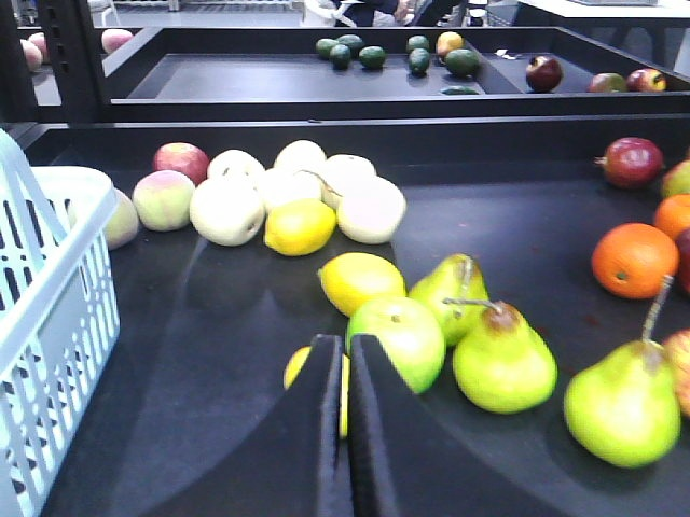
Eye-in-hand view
The lemon is the destination. Which way should the basket near (39, 277) be pushed: left or right? Format: JSON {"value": "right"}
Determine whether the gripper fingers lie to the left or right of the apple in image coordinates. Format: JSON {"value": "left"}
Thinking about the basket near (39, 277), would the lemon need to go farther away from the camera or closer to the camera to end up in the same spot? Format: JSON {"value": "closer"}
